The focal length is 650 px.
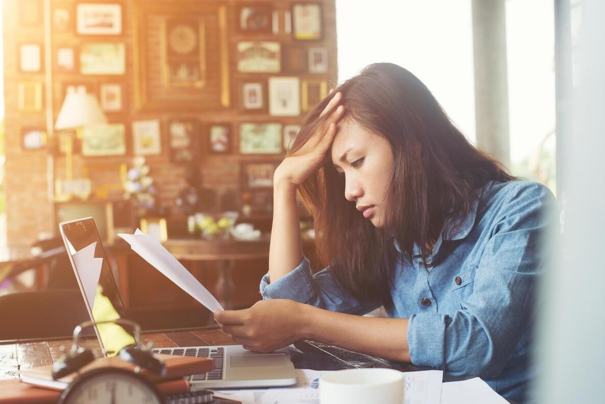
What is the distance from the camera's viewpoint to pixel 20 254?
13.9 feet

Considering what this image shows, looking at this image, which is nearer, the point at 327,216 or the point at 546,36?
the point at 327,216

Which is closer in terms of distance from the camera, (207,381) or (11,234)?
(207,381)

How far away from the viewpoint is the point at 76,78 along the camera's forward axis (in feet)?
19.9

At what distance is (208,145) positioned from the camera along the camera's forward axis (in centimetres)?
631

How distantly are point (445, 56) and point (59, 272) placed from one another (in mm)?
5125

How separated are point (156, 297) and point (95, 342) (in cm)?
396

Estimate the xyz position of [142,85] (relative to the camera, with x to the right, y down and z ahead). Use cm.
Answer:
(-153, -111, 615)

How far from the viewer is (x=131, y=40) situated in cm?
617

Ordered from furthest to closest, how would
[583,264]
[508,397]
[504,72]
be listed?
[504,72]
[508,397]
[583,264]

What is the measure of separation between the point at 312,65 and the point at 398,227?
17.4ft

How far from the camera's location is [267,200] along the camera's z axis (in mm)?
6410

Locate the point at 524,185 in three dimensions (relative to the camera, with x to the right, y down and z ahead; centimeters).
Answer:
(46, -3, 136)

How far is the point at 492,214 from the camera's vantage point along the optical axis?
137 cm

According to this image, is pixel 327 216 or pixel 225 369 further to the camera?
pixel 327 216

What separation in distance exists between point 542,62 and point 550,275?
20.4 ft

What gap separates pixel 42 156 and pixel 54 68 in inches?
32.9

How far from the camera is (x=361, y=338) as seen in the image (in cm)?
123

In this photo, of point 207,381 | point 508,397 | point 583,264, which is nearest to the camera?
point 583,264

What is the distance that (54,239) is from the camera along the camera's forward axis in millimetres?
4289

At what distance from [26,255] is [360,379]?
12.3ft

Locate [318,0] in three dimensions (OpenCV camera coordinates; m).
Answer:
(0.16, -2.02, 6.57)

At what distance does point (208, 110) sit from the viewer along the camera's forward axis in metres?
6.30
